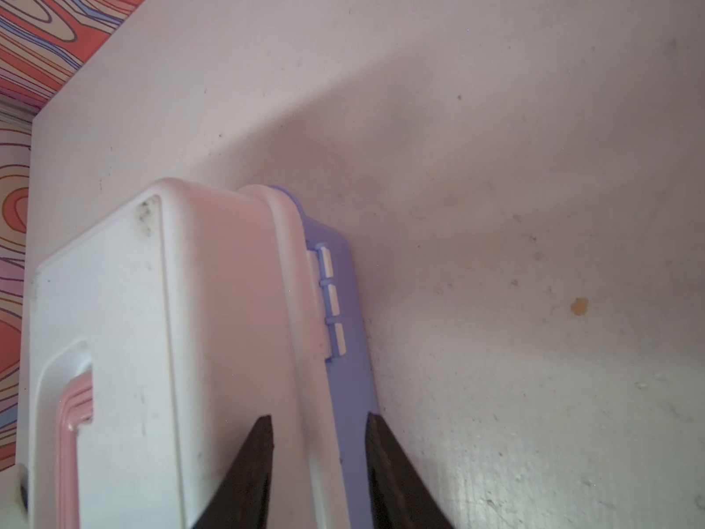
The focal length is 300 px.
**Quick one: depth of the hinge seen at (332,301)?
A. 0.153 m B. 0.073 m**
A

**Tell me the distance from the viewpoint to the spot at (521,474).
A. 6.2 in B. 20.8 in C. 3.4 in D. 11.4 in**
A

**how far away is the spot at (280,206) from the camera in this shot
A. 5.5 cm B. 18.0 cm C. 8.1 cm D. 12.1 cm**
D

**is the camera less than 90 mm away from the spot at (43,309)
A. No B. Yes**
A

